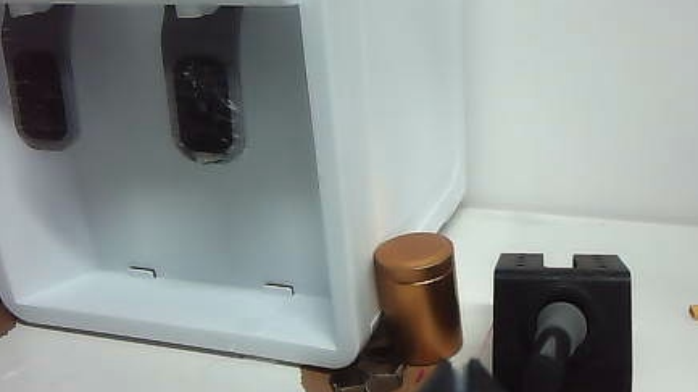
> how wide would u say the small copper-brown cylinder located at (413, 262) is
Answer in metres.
0.044
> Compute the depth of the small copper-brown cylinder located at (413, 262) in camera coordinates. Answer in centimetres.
41.1
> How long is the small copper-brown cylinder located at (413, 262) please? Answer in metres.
0.075
